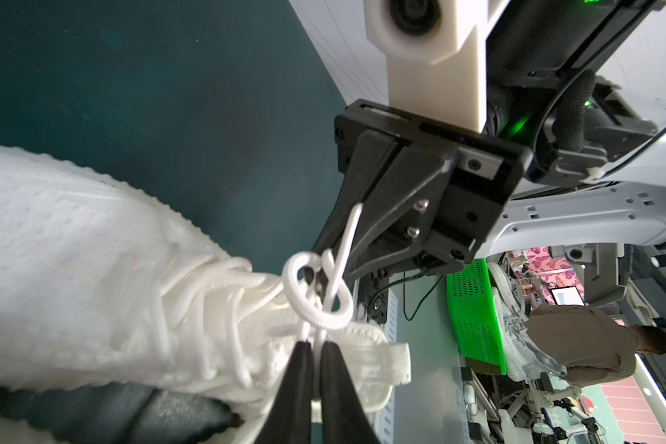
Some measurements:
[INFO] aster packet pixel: Can't see any aster packet
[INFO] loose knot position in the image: x=312, y=308
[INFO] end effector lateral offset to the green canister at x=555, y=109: Not in the image
